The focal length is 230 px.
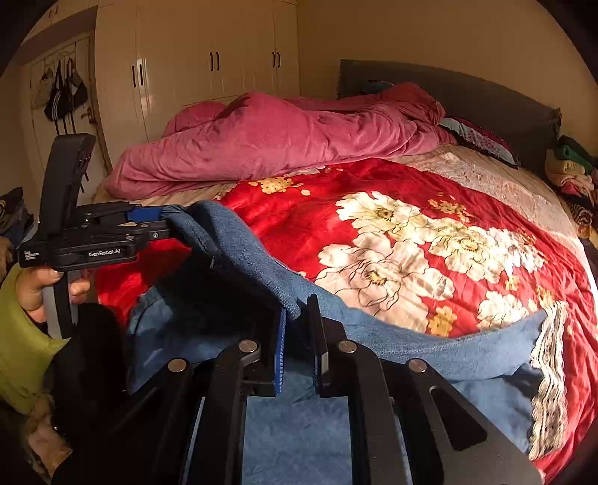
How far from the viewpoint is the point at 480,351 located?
0.451 feet

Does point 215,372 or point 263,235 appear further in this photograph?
point 263,235

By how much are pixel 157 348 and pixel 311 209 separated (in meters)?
0.286

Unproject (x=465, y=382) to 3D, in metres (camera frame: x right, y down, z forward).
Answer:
(0.133, 0.109, 0.119)

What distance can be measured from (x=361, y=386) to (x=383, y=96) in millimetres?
1688

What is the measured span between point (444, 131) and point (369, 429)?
5.076ft

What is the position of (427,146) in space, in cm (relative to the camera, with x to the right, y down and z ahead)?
(58.2, -44.3, 83.3)

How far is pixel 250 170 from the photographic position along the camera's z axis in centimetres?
50.5

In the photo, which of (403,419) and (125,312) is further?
(125,312)

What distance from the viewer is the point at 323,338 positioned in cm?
8.2

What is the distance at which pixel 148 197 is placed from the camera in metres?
0.510

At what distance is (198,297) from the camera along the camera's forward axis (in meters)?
0.225

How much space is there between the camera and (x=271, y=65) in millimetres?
2026

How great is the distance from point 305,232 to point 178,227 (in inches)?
7.08

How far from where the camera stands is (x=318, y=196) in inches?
16.85

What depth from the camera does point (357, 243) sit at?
0.997ft

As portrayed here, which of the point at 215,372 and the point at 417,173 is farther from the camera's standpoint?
the point at 417,173

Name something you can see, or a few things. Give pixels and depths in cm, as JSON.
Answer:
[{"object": "red blanket", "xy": [299, 209], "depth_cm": 37.4}, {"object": "pink quilt", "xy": [280, 138], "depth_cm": 48.2}]
